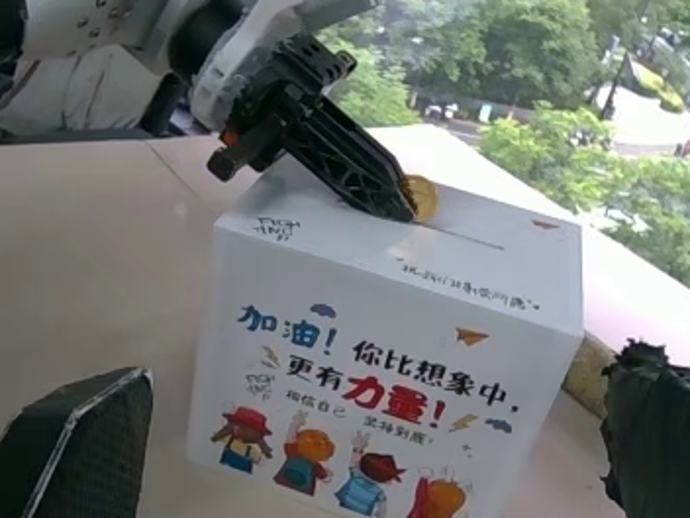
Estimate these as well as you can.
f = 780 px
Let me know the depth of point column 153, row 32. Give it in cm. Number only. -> 37.0
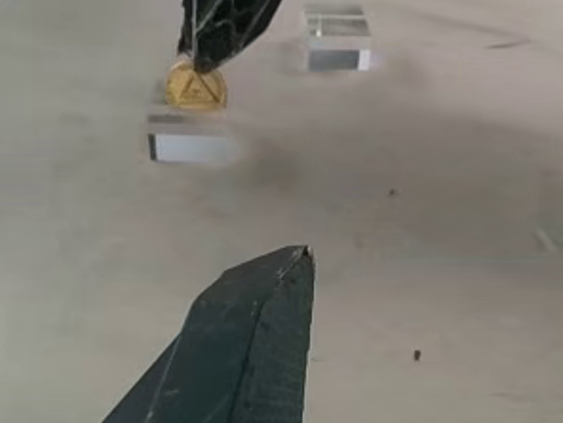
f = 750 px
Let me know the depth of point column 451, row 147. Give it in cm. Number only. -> 29.9
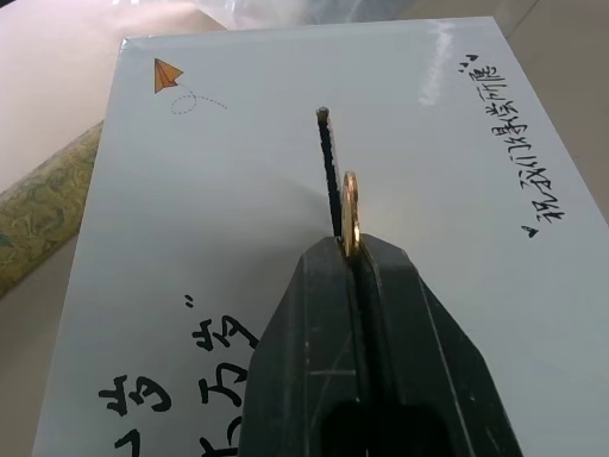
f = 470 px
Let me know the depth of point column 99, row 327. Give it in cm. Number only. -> 9.6
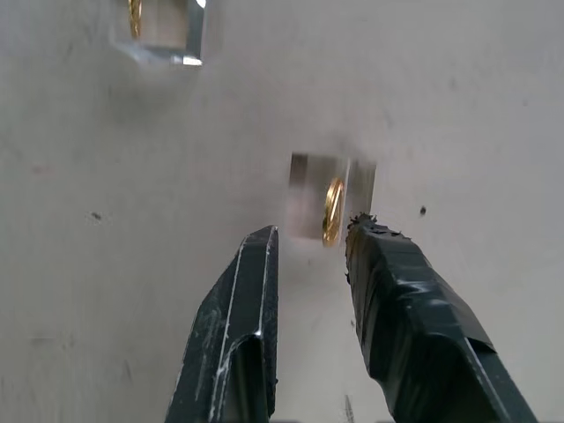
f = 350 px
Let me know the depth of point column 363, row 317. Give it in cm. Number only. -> 8.1
